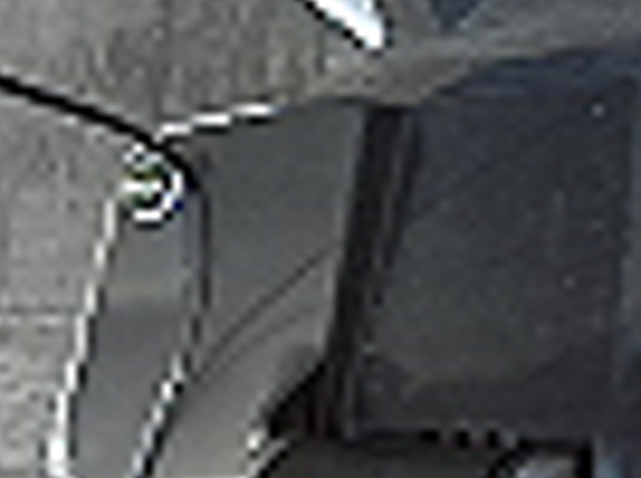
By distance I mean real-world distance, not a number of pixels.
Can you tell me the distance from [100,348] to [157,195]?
0.402 feet

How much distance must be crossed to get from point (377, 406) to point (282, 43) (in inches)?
23.08

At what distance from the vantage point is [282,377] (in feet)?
1.81

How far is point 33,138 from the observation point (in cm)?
120.6

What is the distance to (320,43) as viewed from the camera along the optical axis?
38.25 inches

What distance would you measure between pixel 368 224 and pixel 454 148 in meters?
0.08

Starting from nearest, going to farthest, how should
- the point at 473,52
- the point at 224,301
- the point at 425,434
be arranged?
the point at 425,434 < the point at 224,301 < the point at 473,52

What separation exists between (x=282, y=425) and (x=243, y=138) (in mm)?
236

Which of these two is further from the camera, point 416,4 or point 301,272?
point 416,4

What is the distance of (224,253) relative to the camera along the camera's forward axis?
0.62 meters

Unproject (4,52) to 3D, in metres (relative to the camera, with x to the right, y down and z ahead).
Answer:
(-0.446, -0.268, 1.288)

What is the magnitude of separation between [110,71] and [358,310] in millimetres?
718

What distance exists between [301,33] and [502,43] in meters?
0.26

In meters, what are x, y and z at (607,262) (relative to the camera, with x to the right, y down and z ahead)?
(0.172, 0.014, 0.482)

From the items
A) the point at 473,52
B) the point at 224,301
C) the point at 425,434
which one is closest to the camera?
the point at 425,434

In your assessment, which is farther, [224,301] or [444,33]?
[444,33]

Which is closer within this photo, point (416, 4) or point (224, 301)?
point (224, 301)

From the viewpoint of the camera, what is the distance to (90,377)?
65.2 cm

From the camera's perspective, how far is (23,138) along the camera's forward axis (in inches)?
47.89

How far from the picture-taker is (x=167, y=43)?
3.634ft

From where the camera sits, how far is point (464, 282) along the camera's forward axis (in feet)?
1.75

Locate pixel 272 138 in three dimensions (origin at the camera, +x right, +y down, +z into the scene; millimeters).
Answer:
(-33, -74, 631)

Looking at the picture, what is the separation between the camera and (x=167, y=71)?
1097 mm
